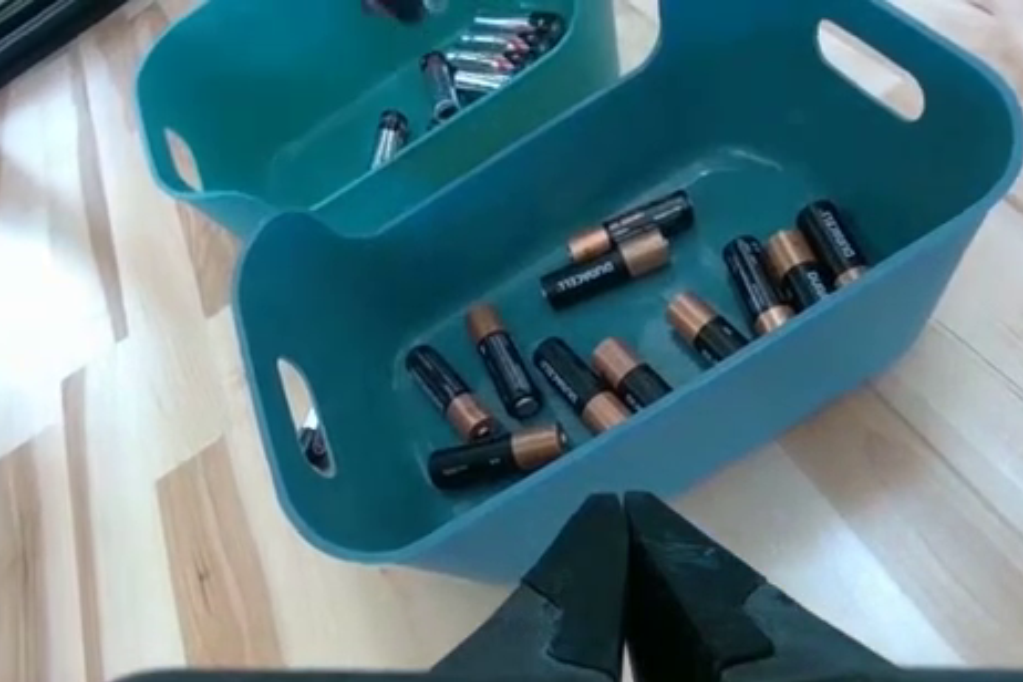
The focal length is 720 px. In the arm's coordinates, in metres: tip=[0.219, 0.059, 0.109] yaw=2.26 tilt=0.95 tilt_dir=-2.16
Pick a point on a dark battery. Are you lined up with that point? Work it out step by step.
Dark battery: pixel (521, 397)
Spot straight below the gripper: (733, 667)
Error right in the picture ≈ -0.059 m
Error up in the picture ≈ 0.092 m
Picture right, in the arm's axes = (cos(yaw), sin(yaw)) = (cos(2.26), sin(2.26)) = (-0.636, 0.772)
Picture up, in the arm's axes = (-sin(yaw), cos(yaw)) = (-0.772, -0.636)
Move = error right · picture right + error up · picture up = -0.059 · (-0.636, 0.772) + 0.092 · (-0.772, -0.636) = (-0.034, -0.104) m
New position = tip + move = (0.219, 0.059) + (-0.034, -0.104) = (0.185, -0.045) m
Distance to move = √((-0.034)² + (-0.104)²) = 0.109 m
Lined up (within 0.02 m)? 0.109 ≥ 0.02, so no
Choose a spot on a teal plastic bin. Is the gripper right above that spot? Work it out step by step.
Teal plastic bin: pixel (731, 122)
Spot straight below the gripper: (733, 667)
Error right in the picture ≈ 0.027 m
Error up in the picture ≈ 0.194 m
Picture right, in the arm's axes = (cos(yaw), sin(yaw)) = (cos(2.26), sin(2.26)) = (-0.636, 0.772)
Picture up, in the arm's axes = (-sin(yaw), cos(yaw)) = (-0.772, -0.636)
Move = error right · picture right + error up · picture up = 0.027 · (-0.636, 0.772) + 0.194 · (-0.772, -0.636) = (-0.167, -0.103) m
New position = tip + move = (0.219, 0.059) + (-0.167, -0.103) = (0.052, -0.044) m
Distance to move = √((-0.167)² + (-0.103)²) = 0.196 m
Lined up (within 0.02 m)? 0.196 ≥ 0.02, so no
